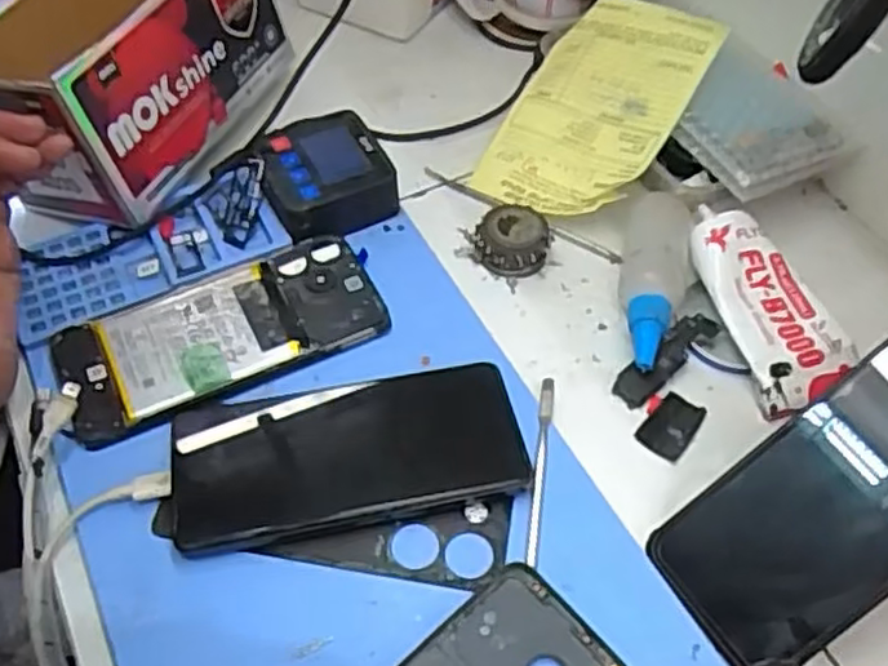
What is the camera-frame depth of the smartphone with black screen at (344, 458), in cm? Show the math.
Edge pixels: (156, 510), (528, 452)
Actual size parallel to the image plane ≈ 17.6 cm
Size in the image = sqrt((528 - 156)^2 + (510 - 452)^2) = 376 px
Focal length ≈ 860 px
Distance = focal length * actual size / size in the image = 860 * 17.6 / 376 = 40.3 cm
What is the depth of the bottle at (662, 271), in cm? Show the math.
Edge pixels: (652, 192), (652, 369)
Actual size parallel to the image plane ≈ 9.6 cm
Size in the image = 369 - 192 = 177 px
Distance = focal length * actual size / size in the image = 860 * 9.6 / 177 = 46.6 cm
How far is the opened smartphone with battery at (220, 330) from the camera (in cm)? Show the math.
Edge pixels: (62, 386), (368, 275)
Actual size parallel to the image plane ≈ 16.9 cm
Size in the image = sqrt((368 - 62)^2 + (386 - 275)^2) = 326 px
Distance = focal length * actual size / size in the image = 860 * 16.9 / 326 = 44.6 cm
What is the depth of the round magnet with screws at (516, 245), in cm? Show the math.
Edge pixels: (472, 241), (551, 241)
Actual size parallel to the image plane ≈ 4.5 cm
Size in the image = 551 - 472 = 79 px
Distance = focal length * actual size / size in the image = 860 * 4.5 / 79 = 49.0 cm
